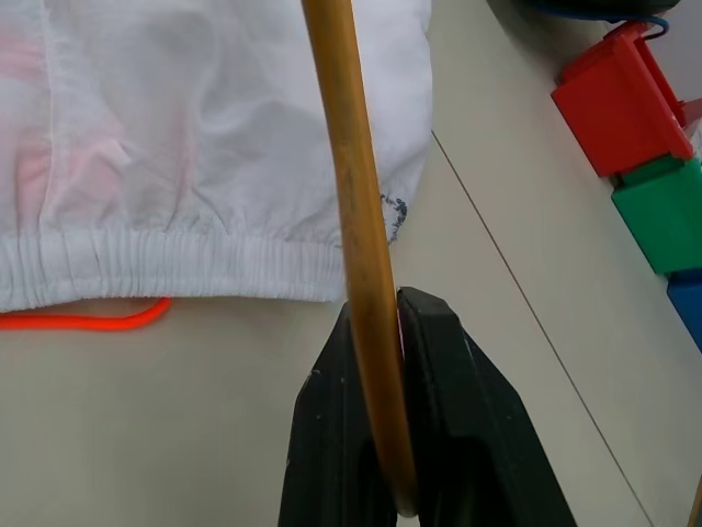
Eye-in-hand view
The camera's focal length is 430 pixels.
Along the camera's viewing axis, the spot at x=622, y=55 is 16.6 in out.
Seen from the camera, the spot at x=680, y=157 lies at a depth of 17.3 in.
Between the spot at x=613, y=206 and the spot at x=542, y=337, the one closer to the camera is the spot at x=542, y=337.
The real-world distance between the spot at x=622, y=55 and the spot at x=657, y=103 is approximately 2.4 in.
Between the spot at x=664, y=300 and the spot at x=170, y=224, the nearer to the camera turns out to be the spot at x=170, y=224.
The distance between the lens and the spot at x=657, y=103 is 16.8 in.
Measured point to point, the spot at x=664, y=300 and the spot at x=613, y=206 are 5.0 in apart.
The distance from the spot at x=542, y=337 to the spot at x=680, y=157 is 10.8 in.
